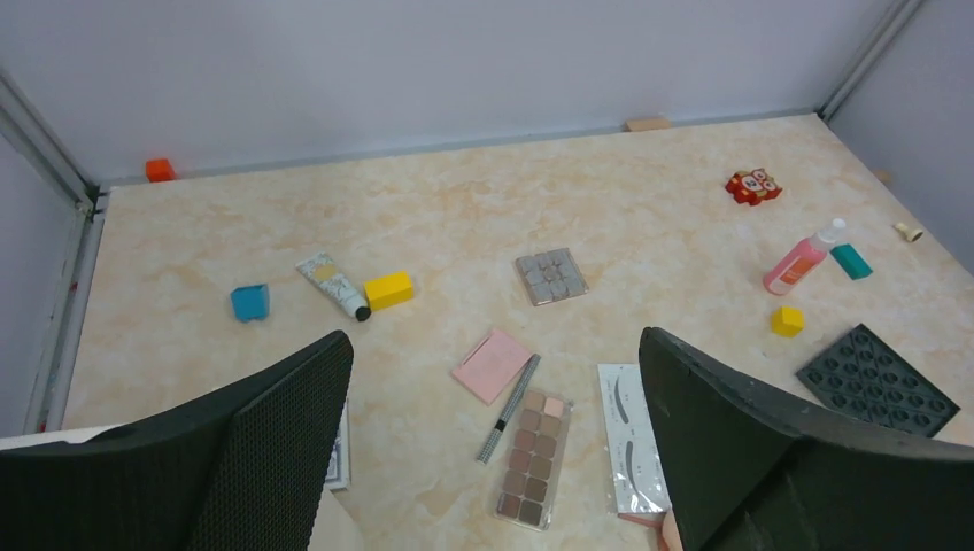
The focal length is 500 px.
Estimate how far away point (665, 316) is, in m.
0.596
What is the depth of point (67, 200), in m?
0.624
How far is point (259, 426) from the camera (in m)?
0.091
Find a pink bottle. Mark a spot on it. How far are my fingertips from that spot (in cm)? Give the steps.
Where the fingertips would meet: at (495, 340), depth ≈ 14.9 cm
Pink bottle: at (813, 247), depth ≈ 56.1 cm
Ahead = object depth - fingertip depth = 56.1 - 14.9 = 41.2 cm
Right of the fingertips ≈ 36.3 cm
Down from the fingertips ≈ -5.2 cm
Total distance = √(ahead² + right² + down²) = √(41.2² + 36.3² + (-5.2)²) = 55.2 cm
